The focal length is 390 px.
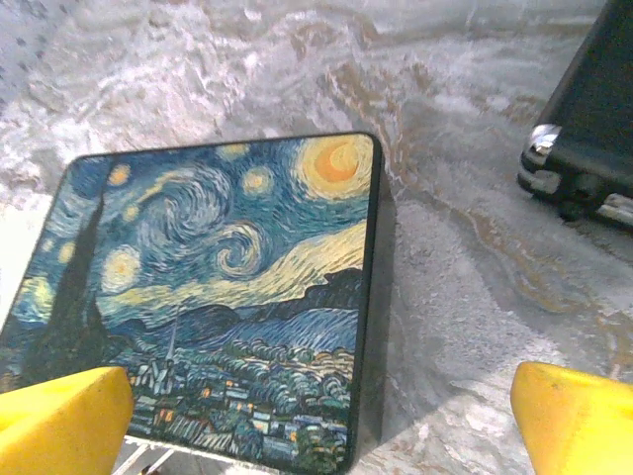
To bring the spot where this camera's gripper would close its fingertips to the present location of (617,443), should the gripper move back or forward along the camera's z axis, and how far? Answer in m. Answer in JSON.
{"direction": "back", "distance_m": 0.030}

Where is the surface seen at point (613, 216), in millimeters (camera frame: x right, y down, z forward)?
(167, -12, 216)

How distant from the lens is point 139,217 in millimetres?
250

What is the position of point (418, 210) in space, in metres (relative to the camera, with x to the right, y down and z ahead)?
(0.074, -0.020, 0.283)

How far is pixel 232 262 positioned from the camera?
0.215 metres

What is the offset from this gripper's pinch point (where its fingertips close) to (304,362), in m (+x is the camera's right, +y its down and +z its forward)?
(-0.008, 0.023, 0.088)

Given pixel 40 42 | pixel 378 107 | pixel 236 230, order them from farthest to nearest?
pixel 40 42
pixel 378 107
pixel 236 230

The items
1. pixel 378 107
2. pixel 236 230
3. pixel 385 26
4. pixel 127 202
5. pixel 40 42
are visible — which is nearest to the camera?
pixel 236 230

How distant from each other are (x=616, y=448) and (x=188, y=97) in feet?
1.434

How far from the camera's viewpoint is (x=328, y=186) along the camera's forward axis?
8.34 inches

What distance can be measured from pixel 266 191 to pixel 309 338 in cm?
8.9

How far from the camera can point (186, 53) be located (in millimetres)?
441

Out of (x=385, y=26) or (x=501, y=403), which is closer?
(x=501, y=403)

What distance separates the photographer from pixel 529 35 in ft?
1.008

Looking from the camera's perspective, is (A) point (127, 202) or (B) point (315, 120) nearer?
(A) point (127, 202)

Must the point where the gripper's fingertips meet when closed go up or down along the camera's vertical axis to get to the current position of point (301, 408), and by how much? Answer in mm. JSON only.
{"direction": "down", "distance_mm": 42}

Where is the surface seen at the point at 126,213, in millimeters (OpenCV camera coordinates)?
(-127, -16, 255)

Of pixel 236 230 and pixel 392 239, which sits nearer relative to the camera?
pixel 236 230

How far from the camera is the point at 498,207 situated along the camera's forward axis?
265mm

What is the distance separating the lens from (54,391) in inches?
3.07

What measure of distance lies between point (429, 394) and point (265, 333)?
11.5 centimetres

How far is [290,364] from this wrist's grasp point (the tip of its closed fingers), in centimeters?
9.4

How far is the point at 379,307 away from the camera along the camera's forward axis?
0.873 feet

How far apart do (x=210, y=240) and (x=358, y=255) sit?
89mm

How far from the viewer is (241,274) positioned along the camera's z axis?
21.0 centimetres

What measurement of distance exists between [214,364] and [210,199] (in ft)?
0.320

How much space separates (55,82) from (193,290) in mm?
470
